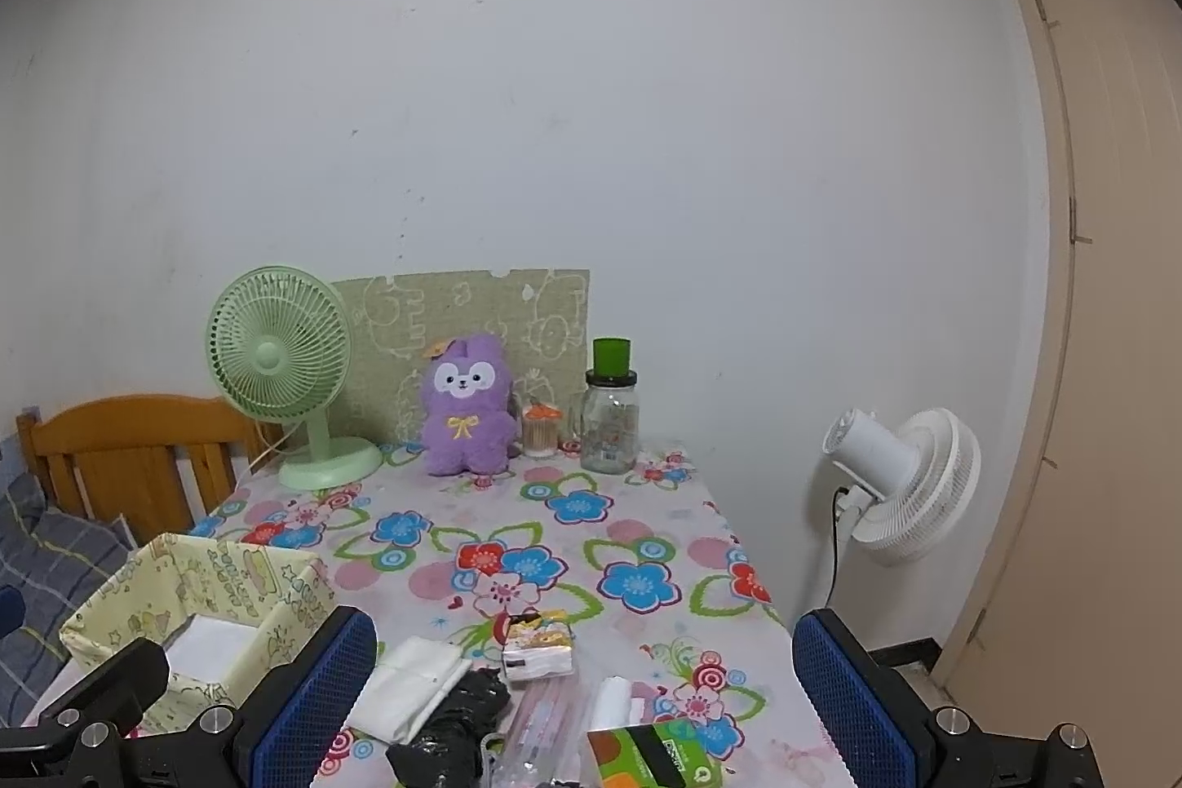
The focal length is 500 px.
(1) Imagine someone sliding the purple plush over to the green-orange packet. Right or left, in the image?
1) right
2) left
Solution: 1)
(2) Which way, left or right, should the folded white cloth seen at (415, 684) be dragged across the image to reach the green lid?
1) left
2) right
Solution: 2)
(3) Direction check: does moving the toothpick holder seen at (540, 431) to the yellow cartoon-print fabric box seen at (204, 619) mean going left or right in the image?
1) left
2) right
Solution: 1)
(4) In relation to the green desk fan seen at (285, 374), is the green-orange packet right or left in the image?
1) right
2) left
Solution: 1)
(5) Relative to the white floor fan seen at (910, 481), which way is the green-orange packet in the photo: right or left?
1) right
2) left
Solution: 2)
(6) The black crumpled bag seen at (449, 734) doesn't move. Which way, right or left, does the white floor fan seen at (910, 481) need to travel in the image to reach it?
1) right
2) left
Solution: 2)
(7) Toward which side of the frame must the yellow cartoon-print fabric box seen at (204, 619) be moved to get to the tissue pack? Choose left or right.
1) left
2) right
Solution: 2)
